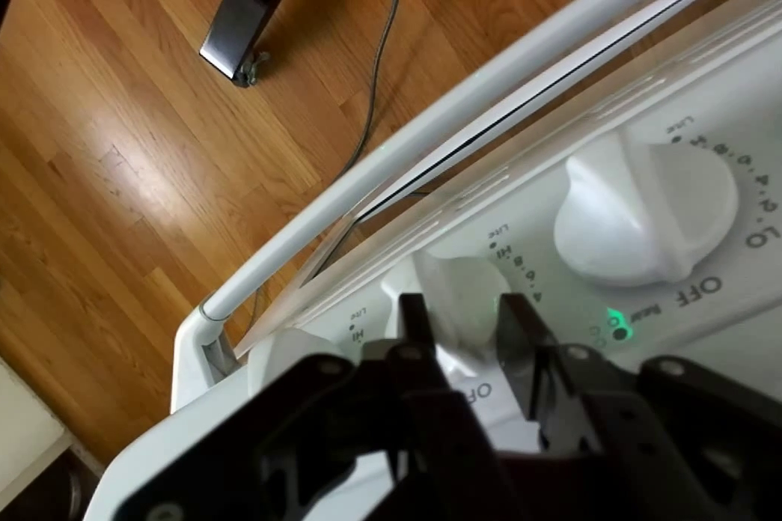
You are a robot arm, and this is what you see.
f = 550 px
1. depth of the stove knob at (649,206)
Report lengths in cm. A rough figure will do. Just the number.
15
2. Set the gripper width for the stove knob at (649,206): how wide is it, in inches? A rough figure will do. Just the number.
2
